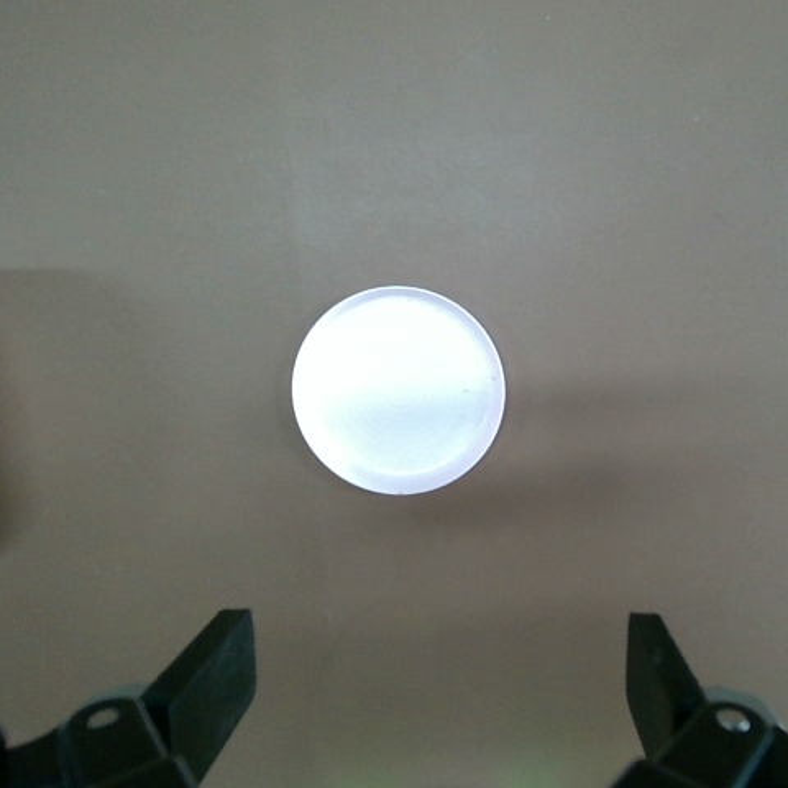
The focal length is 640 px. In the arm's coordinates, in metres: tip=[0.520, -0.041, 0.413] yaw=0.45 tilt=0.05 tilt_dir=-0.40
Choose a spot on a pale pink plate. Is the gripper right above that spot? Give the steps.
Pale pink plate: at (398, 389)
Spot straight below the gripper: (457, 393)
Gap right in the image ≈ -0.052 m
Gap up in the image ≈ 0.004 m
Image right, in the arm's axes = (cos(yaw), sin(yaw)) = (cos(0.45), sin(0.45)) = (0.900, 0.435)
Image up, in the arm's axes = (-sin(yaw), cos(yaw)) = (-0.435, 0.900)
Move = gap right · image right + gap up · image up = -0.052 · (0.900, 0.435) + 0.004 · (-0.435, 0.900) = (-0.049, -0.019) m
Target = tip + move = (0.520, -0.041) + (-0.049, -0.019) = (0.471, -0.060) m
Distance to move = √((-0.049)² + (-0.019)²) = 0.053 m
Lined up (within 0.02 m)? 0.053 ≥ 0.02, so no
